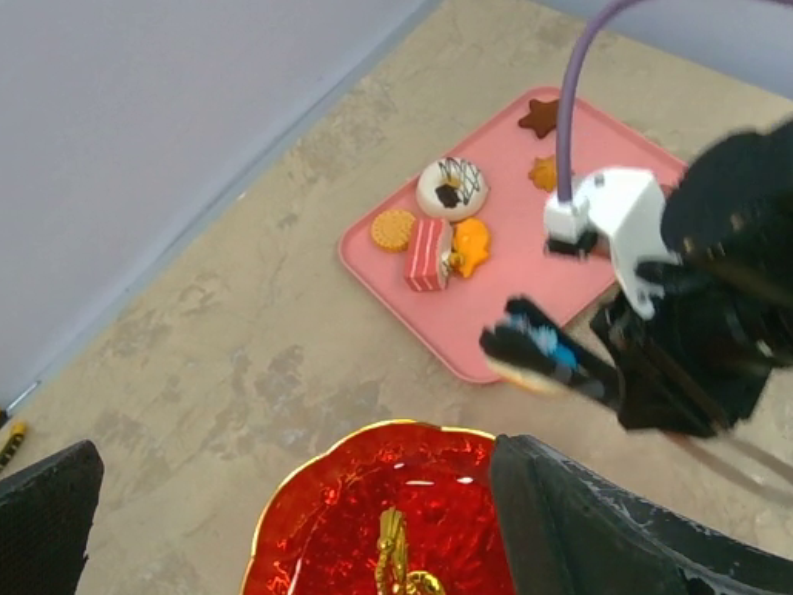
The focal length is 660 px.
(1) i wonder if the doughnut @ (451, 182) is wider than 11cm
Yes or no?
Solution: no
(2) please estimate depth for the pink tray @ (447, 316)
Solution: Somewhere near 61.6cm.
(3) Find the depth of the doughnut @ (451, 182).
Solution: The doughnut @ (451, 182) sits about 64.3cm away.
